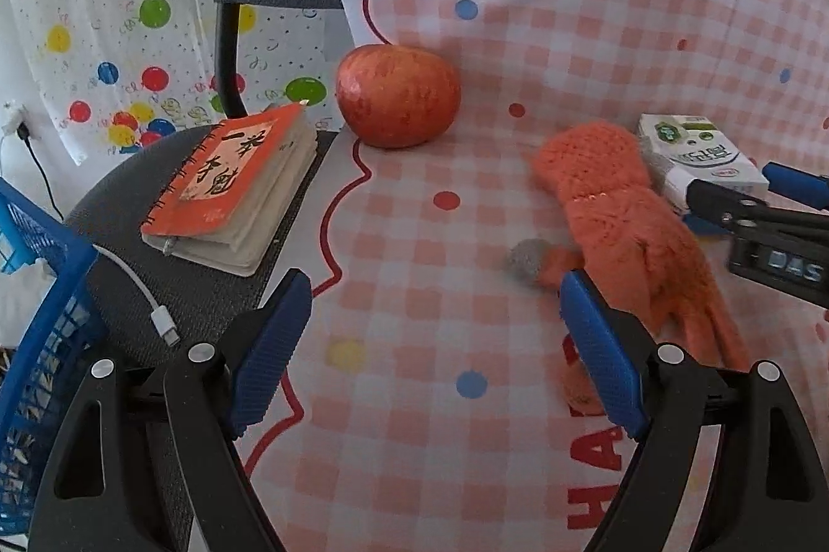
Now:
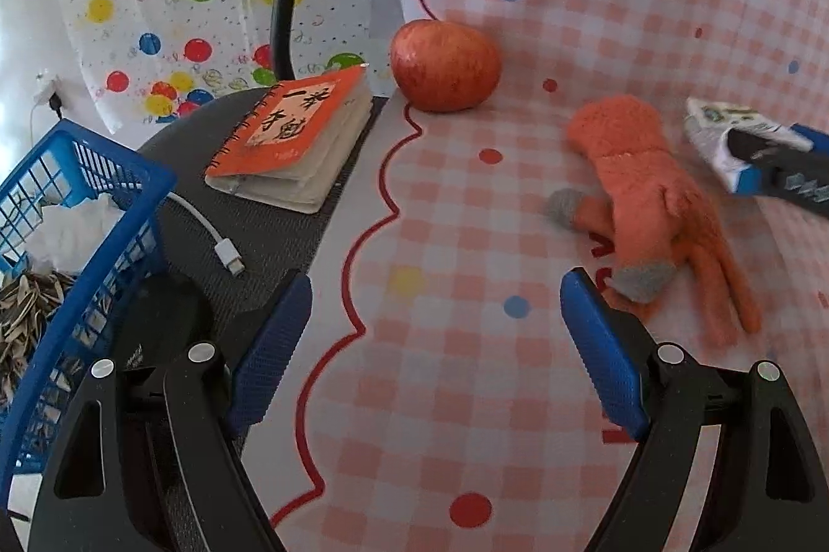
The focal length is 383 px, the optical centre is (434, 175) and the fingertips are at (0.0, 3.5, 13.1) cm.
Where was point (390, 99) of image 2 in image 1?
[340, 134]
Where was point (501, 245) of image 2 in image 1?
[455, 309]
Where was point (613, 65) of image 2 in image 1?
[586, 85]
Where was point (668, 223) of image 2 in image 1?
[648, 279]
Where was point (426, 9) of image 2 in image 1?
[376, 32]
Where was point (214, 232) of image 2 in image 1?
[151, 297]
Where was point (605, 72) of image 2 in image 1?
[577, 93]
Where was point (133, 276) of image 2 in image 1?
[70, 350]
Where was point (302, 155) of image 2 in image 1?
[228, 216]
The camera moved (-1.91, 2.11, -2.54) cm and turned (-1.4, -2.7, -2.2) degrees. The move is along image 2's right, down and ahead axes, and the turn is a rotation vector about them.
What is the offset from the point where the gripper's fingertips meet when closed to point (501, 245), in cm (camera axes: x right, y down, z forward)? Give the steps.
Match in image 1: (455, 309)
Lens distortion: too large to triangulate
Depth ≈ 18.9 cm
Right of the camera = (x - centre x) × depth / focal length = (501 - 434) × 18.9 / 383 = 3.3 cm
Down from the camera = (y - centre y) × depth / focal length = (245 - 175) × 18.9 / 383 = 3.5 cm
Offset = (right, down, depth) - fingertips = (3.3, 3.5, 18.9) - (0.0, 3.5, 13.1) = (3.3, 0.0, 5.8) cm
Would the fingertips close on that exact spot? no
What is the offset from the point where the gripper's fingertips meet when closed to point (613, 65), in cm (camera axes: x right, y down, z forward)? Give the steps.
Match in image 1: (586, 85)
Lens distortion: too large to triangulate
Depth ≈ 26.7 cm
Right of the camera ≈ 14.0 cm
Down from the camera ≈ -8.5 cm
Offset = (right, down, depth) - fingertips = (14.0, -8.5, 26.7) - (0.0, 3.5, 13.1) = (14.0, -12.0, 13.6) cm
Would the fingertips close on that exact spot? no
